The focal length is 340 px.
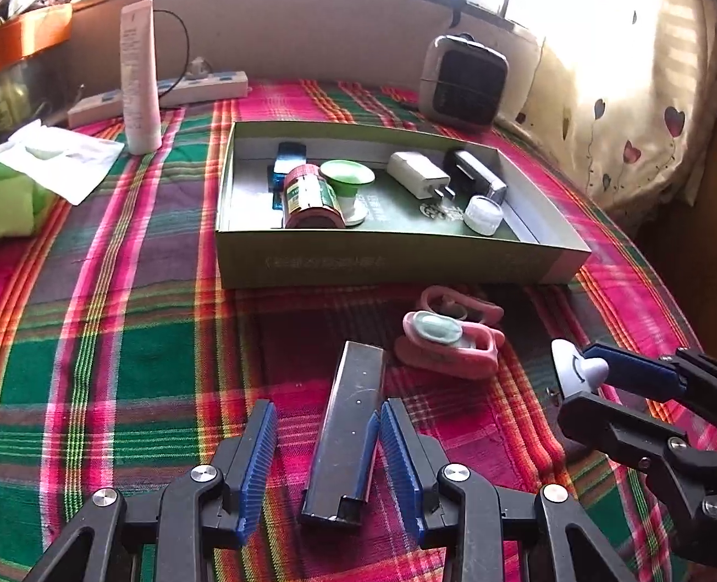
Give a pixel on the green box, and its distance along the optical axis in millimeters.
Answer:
(382, 261), 167 millimeters

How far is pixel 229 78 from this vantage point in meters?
0.367

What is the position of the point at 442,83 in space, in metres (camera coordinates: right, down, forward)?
(0.117, -0.278, 0.381)

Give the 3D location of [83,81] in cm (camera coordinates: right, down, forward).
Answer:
(-49.0, -41.4, 37.9)

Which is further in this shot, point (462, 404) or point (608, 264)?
point (608, 264)

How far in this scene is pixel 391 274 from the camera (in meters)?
0.175

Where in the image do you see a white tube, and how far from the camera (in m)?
(141, 80), 0.196 m

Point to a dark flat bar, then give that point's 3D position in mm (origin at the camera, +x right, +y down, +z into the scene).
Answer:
[349,431], at (-2, 51, 115)

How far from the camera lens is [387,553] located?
94 mm

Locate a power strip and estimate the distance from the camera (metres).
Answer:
(168, 100), 0.340 metres

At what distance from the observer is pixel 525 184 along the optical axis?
263mm

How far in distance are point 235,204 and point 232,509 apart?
0.602 ft

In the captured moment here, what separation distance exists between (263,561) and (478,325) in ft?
0.432

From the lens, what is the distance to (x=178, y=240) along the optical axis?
0.580 feet

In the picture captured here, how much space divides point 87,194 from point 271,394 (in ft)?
0.651

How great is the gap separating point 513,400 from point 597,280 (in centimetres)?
18.0

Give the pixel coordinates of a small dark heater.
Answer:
(465, 83)

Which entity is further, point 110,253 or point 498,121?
point 498,121

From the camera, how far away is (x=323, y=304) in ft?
0.542

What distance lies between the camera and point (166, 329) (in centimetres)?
13.7

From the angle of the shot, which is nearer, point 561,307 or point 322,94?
point 561,307

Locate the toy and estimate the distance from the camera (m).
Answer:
(572, 368), 0.111 m

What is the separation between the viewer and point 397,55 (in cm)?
51.3
